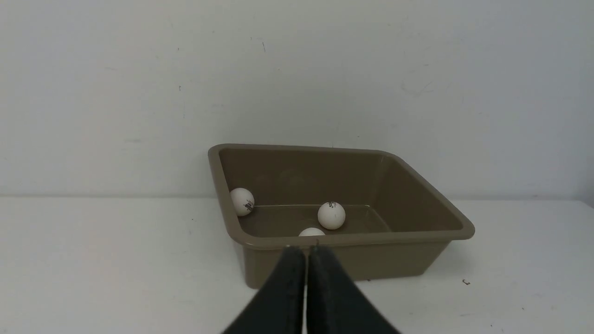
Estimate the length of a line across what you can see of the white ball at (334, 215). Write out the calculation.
Real size ≈ 3.9 cm
Edges: (317, 215), (345, 215)
Size in pixels = 345 - 317 = 28 px
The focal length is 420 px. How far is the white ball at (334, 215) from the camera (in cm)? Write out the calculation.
Distance from the camera = focal length * real size / size in pixels = 420 * 3.9 / 28 = 58.5 cm
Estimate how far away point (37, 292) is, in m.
0.416
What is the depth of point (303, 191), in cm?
62.6
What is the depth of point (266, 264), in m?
0.435
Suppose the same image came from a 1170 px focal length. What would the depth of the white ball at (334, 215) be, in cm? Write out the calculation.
Distance from the camera = focal length * real size / size in pixels = 1170 * 3.9 / 28 = 163.0 cm
